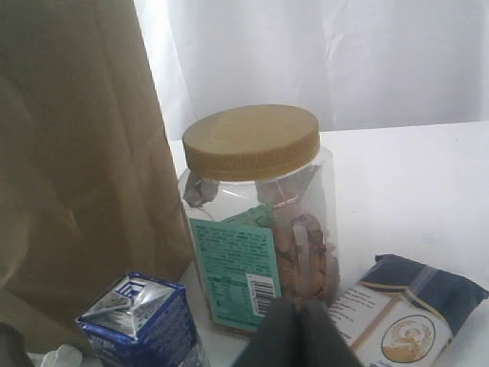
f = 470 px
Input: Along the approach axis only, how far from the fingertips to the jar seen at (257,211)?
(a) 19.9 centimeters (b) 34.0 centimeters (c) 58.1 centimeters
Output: a
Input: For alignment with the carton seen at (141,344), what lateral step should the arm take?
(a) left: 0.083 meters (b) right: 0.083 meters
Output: a
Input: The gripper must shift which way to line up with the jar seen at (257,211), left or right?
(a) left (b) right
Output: a
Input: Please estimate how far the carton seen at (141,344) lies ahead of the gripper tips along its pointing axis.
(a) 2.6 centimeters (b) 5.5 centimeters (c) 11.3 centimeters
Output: c
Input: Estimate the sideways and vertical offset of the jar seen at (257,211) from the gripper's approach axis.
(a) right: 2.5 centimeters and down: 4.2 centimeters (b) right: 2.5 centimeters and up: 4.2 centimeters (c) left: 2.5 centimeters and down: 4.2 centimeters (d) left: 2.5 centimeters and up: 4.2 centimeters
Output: c
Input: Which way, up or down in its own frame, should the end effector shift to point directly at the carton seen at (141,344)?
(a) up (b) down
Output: b
